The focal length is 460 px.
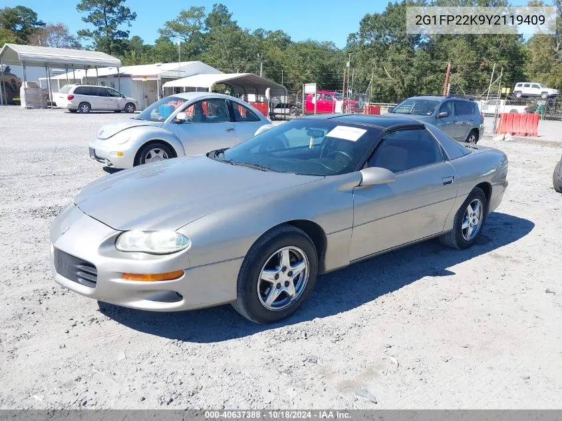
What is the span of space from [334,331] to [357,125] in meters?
1.98

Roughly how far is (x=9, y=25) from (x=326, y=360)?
279 feet

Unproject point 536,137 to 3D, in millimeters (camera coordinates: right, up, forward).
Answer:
(10811, 3097, 19375)

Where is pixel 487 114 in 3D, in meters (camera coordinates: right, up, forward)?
(16.69, 7.78, 36.94)

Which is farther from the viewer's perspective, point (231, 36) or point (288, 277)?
point (231, 36)

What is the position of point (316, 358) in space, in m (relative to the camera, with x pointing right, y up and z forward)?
(0.23, -0.96, 2.96)

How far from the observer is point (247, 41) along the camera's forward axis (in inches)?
2237

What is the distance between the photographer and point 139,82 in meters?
37.7

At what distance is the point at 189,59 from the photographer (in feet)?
241

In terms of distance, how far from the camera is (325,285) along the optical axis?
4062 millimetres

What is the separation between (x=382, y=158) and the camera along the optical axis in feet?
13.4

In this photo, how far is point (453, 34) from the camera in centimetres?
5222

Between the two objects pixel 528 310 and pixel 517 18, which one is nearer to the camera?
pixel 528 310

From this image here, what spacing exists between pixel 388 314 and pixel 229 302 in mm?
1292

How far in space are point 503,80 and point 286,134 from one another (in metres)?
52.1

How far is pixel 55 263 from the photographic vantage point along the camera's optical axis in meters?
3.20

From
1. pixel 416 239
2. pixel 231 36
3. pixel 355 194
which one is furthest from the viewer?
pixel 231 36

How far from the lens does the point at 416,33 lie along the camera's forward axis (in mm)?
53000

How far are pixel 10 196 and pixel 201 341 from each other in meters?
4.83

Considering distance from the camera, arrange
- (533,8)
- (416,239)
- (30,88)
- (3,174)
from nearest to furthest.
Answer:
(416,239) → (3,174) → (30,88) → (533,8)

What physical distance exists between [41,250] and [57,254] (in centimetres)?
160

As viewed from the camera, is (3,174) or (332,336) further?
(3,174)

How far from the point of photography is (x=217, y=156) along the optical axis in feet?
14.7
